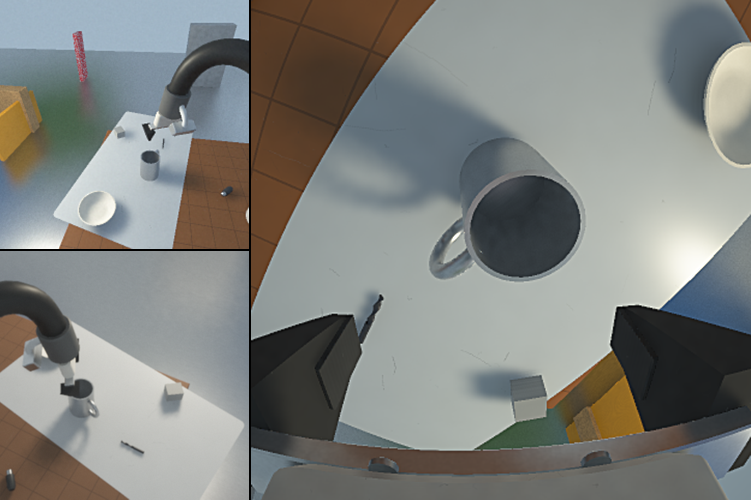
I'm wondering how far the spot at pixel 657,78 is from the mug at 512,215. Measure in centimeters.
15.9
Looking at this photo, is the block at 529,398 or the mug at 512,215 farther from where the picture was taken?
block
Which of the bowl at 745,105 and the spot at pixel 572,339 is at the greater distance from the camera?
spot at pixel 572,339
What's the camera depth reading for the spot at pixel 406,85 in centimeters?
20.4
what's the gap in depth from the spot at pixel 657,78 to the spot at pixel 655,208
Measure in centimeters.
5.7
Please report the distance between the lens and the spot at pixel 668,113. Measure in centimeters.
23.6
